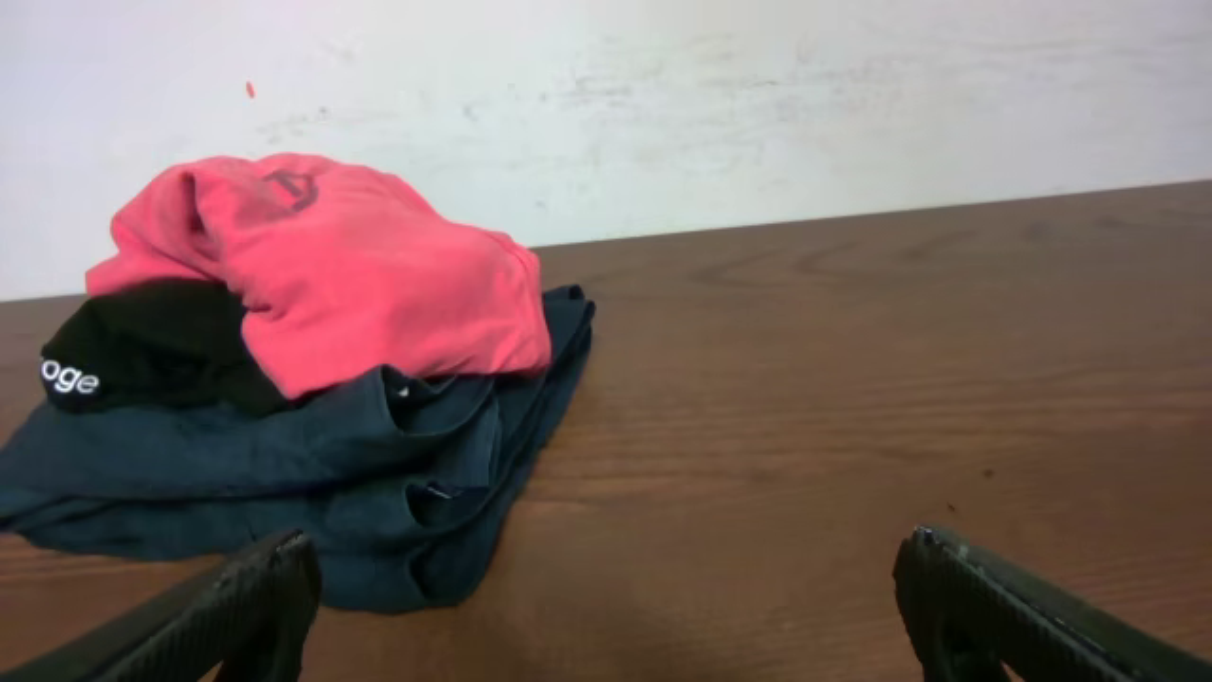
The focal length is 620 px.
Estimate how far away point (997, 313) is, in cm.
47.4
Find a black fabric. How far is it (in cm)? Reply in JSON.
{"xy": [144, 349], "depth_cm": 30.0}
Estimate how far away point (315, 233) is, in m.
0.31
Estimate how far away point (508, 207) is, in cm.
59.5
